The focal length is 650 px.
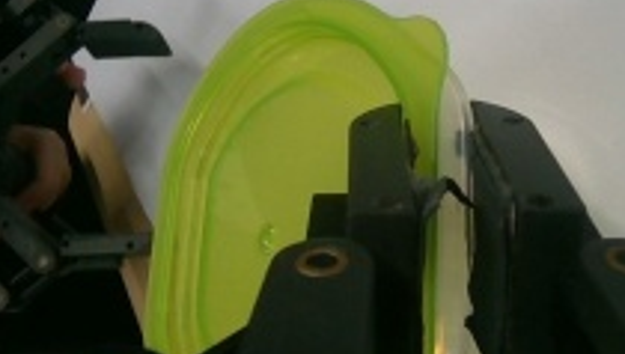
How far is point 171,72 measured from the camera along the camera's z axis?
1.166 ft

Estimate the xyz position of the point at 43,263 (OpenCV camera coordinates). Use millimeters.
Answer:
(-109, 34, 281)

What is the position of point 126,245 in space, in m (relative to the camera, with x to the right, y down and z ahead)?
(-0.079, 0.029, 0.291)

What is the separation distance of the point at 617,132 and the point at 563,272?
86 millimetres

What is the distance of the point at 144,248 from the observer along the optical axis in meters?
0.29

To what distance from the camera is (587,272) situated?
68 millimetres

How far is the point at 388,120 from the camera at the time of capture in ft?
0.38

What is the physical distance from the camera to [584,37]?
160mm

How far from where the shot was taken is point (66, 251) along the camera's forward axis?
0.29 metres

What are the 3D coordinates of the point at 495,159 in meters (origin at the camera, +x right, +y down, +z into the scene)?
(0.026, -0.003, 0.089)

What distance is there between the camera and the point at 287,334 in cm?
6.3

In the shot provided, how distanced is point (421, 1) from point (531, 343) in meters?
0.16

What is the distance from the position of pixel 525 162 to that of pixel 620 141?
0.07 meters

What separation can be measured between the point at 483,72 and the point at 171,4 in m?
0.25

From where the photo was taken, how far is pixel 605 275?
6.7 cm

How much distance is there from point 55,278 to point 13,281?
1.8 cm

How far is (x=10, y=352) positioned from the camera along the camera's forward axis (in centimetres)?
43.5
